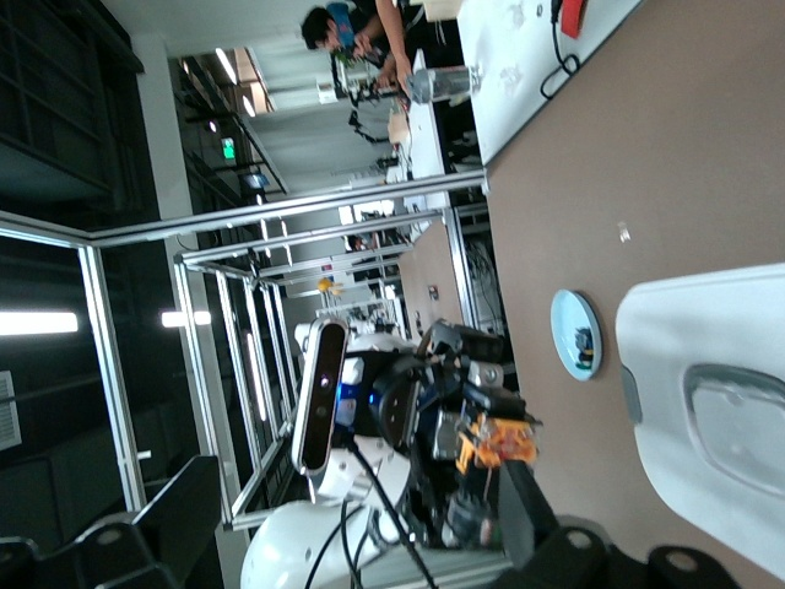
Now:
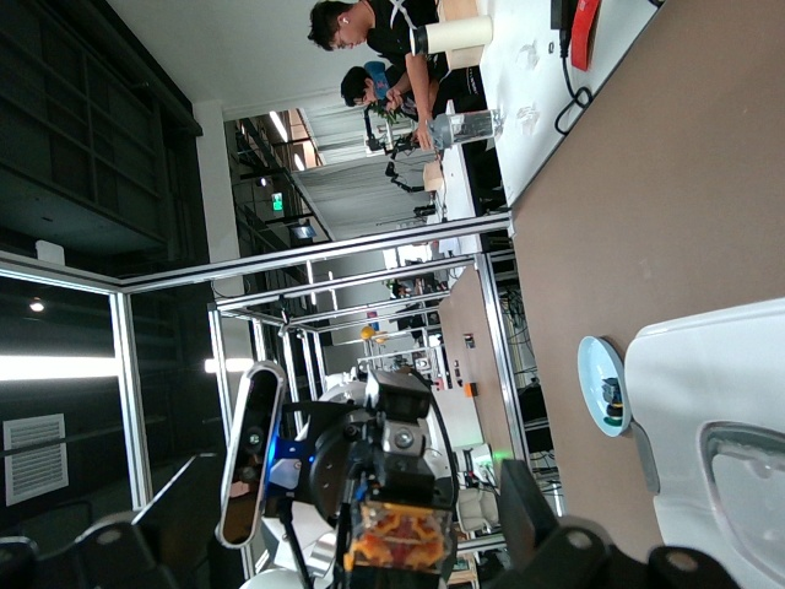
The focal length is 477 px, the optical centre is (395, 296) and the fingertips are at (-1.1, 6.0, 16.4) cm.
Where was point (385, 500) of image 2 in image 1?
[495, 419]
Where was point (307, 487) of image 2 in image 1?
[371, 422]
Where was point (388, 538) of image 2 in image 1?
[497, 445]
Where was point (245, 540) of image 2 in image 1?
[321, 466]
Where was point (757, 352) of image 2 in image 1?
[740, 308]
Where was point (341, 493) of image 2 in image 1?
[408, 425]
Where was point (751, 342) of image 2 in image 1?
[736, 300]
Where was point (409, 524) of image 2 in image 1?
[511, 435]
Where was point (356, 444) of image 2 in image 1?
[425, 383]
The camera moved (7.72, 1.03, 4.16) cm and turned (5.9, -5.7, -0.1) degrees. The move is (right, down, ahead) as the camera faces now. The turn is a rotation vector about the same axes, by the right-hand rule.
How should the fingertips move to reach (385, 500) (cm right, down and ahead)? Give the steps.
In image 1: (495, 419)
Lens distortion: small
Without the rotation = (495, 419) rotated by (-5.9, 5.7, 0.1) degrees = (550, 477)
Shift in x = 550 - 385 = 165 px
Pixels from centre = 550 - 395 = 155 px
Depth = (focal length × move right - pixels from centre × move ahead) / shift = (477 × 7.72 - 155 × 4.16) / 165 = (3682.44 - 644.8) / 165 = 3037.64 / 165 = 18.4 cm
Right of the camera = (x - centre x) × depth / focal length = (385 - 395) × 18.4 / 477 = -0.4 cm
Down from the camera = (y - centre y) × depth / focal length = (500 - 296) × 18.4 / 477 = 7.9 cm
From the fingertips = (right, down, depth) - fingertips = (-0.4, 7.9, 18.4) - (-1.1, 6.0, 16.4) = (0.7, 1.9, 2.0) cm
Between the fingers? no
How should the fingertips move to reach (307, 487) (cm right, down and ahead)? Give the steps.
In image 1: (371, 422)
Lens distortion: small
Without the rotation = (371, 422) rotated by (-5.9, 5.7, 0.1) degrees = (418, 476)
Shift in x = 418 - 307 = 111 px
Pixels from centre = 418 - 395 = 23 px
Depth = (focal length × move right - pixels from centre × move ahead) / shift = (477 × 7.72 - 23 × 4.16) / 111 = (3682.44 - 95.68) / 111 = 3586.76 / 111 = 32.3 cm
Right of the camera ≈ -6.0 cm
Down from the camera ≈ 13.1 cm
From the fingertips = (right, down, depth) - fingertips = (-6.0, 13.1, 32.3) - (-1.1, 6.0, 16.4) = (-4.9, 7.1, 15.9) cm
Between the fingers? no
